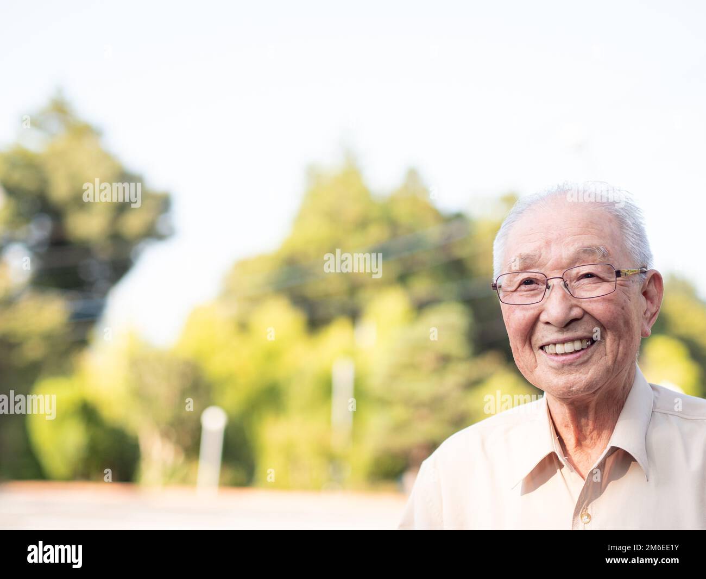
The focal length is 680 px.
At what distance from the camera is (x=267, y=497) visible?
10.5 m

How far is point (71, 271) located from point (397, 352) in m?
7.85

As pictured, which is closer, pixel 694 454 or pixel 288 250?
pixel 694 454

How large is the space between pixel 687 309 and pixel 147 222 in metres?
10.5

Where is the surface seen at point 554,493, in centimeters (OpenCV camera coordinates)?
(31, 32, 106)

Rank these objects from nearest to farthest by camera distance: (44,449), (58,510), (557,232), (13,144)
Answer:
(557,232) < (58,510) < (44,449) < (13,144)

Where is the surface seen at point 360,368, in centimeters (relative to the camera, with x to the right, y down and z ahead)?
(12, 135, 1157)

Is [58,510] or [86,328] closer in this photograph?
[58,510]

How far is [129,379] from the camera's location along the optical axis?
11.1m

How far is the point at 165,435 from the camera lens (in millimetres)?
11328

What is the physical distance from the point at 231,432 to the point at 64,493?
283 centimetres

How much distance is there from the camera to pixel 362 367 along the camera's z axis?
456 inches

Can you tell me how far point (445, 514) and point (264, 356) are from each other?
36.9 feet

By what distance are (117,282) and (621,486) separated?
14603 mm

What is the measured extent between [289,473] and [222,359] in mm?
2408

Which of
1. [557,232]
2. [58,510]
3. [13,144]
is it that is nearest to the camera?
[557,232]

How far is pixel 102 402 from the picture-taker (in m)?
11.7

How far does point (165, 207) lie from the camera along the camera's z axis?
14.2 metres

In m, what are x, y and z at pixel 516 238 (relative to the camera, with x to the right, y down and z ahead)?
(0.25, -0.08, 1.06)

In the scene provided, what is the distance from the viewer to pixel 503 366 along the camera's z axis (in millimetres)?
11281

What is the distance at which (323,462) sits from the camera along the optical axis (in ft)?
35.3

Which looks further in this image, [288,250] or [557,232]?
[288,250]

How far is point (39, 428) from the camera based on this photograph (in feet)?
37.9
